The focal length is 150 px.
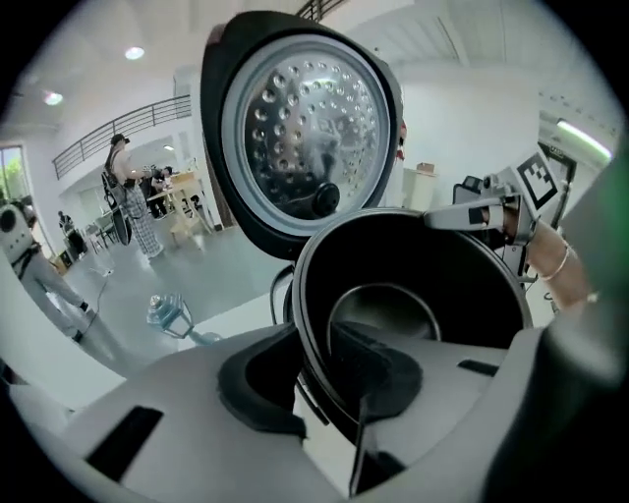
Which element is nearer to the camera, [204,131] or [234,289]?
[204,131]

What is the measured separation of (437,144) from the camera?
1.475m

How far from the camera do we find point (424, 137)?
5.151ft

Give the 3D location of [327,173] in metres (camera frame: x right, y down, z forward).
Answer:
(0.016, -0.096, 0.172)

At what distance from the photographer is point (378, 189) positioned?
230 mm

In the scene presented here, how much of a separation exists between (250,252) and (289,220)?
1.460m

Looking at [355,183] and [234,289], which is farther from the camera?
[234,289]

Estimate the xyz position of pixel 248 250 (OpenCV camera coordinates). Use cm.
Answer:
(-72.1, -0.1, 151.8)

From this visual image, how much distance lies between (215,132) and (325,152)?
4.61 inches

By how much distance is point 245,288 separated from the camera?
111.0 cm

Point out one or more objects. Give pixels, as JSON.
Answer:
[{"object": "inner pot", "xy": [413, 285]}]

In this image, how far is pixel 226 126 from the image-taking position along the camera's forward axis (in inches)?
3.09

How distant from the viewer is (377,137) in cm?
17.6

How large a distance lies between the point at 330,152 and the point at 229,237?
193.3 cm

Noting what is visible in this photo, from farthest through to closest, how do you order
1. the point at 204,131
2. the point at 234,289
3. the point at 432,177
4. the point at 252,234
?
1. the point at 432,177
2. the point at 234,289
3. the point at 252,234
4. the point at 204,131

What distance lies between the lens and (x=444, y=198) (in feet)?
5.655

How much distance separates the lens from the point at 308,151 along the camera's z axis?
141 millimetres

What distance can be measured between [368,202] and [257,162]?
0.608ft
